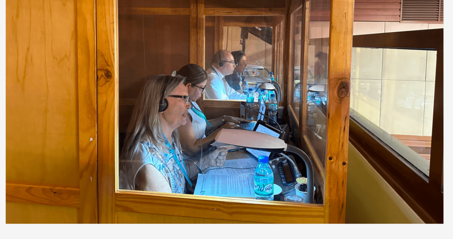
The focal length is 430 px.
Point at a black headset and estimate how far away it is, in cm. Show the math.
Position in the image: (163, 101)
Edges: (162, 111), (166, 77)
Apparent size = √((166 - 162)² + (111 - 77)²) = 34 px
Physical size ≈ 15.2 cm
Depth = focal length × physical size / apparent size = 430 × 15.2 / 34 = 192.2 cm
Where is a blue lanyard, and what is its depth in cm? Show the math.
Position in the image: (177, 160)
Edges: (163, 133), (192, 187)
Apparent size = √((192 - 163)² + (187 - 133)²) = 61 px
Physical size ≈ 28.3 cm
Depth = focal length × physical size / apparent size = 430 × 28.3 / 61 = 199.5 cm
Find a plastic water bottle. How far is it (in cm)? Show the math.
Position in the image: (263, 180)
Edges: (262, 155), (264, 199)
Apparent size = √((264 - 262)² + (199 - 155)²) = 44 px
Physical size ≈ 19.3 cm
Depth = focal length × physical size / apparent size = 430 × 19.3 / 44 = 188.6 cm
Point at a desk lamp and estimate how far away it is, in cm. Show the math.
Position in the image: (266, 146)
Edges: (222, 128), (313, 172)
Apparent size = √((313 - 222)² + (172 - 128)²) = 101 px
Physical size ≈ 39.7 cm
Depth = focal length × physical size / apparent size = 430 × 39.7 / 101 = 169.0 cm
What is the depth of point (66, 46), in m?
1.85
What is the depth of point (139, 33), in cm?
183.6
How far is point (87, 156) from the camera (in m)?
1.89
